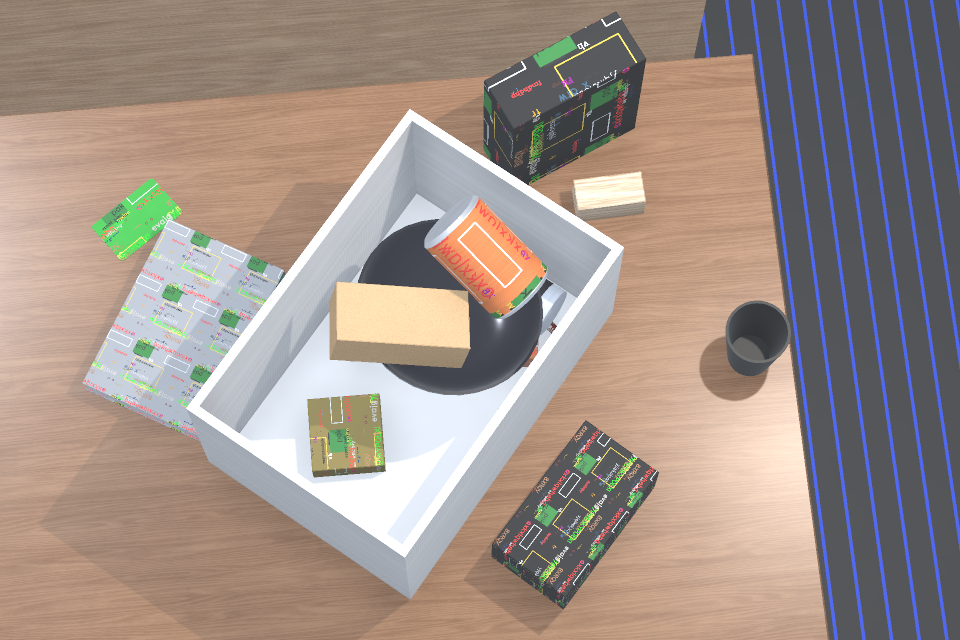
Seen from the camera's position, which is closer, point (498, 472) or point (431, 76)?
point (498, 472)

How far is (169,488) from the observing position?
2.644 meters

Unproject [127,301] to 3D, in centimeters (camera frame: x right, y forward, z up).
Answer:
(-37.6, 267.6, 2.0)

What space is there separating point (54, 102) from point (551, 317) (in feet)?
3.315

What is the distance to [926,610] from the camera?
3.515m

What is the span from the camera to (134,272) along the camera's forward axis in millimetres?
2713

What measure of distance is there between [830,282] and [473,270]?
50.46 inches

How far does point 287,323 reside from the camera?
8.411 ft

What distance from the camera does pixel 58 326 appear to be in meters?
2.696

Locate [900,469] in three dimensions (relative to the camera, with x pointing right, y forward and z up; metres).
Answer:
(0.599, 3.574, -0.213)

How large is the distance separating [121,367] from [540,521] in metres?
0.477

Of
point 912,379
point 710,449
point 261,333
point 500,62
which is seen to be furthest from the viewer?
point 912,379

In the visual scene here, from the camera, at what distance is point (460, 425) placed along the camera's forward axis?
2662 mm

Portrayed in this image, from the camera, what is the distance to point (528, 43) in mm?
3316

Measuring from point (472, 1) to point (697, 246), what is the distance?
604mm

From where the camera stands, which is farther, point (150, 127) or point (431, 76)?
point (431, 76)

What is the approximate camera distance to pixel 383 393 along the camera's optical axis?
2672mm

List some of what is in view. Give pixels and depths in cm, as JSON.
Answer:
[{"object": "block", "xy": [609, 196], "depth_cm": 269.6}, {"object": "can", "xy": [486, 257], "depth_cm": 247.7}]
